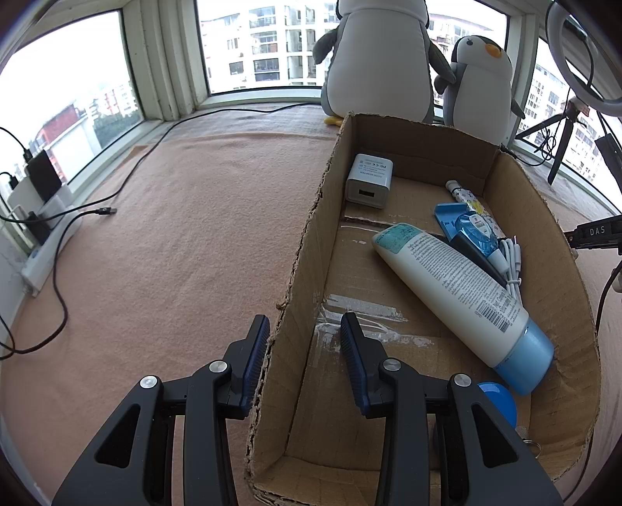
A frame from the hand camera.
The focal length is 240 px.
In the real scene, point (491, 273) and point (189, 295) are separated by 0.206 meters, point to point.
The distance from the camera to point (217, 109) is 0.414 meters.
Looking through the camera, point (189, 295) is about 0.149 meters away.
Of point (213, 434) and point (353, 372), the shallower in depth is point (213, 434).
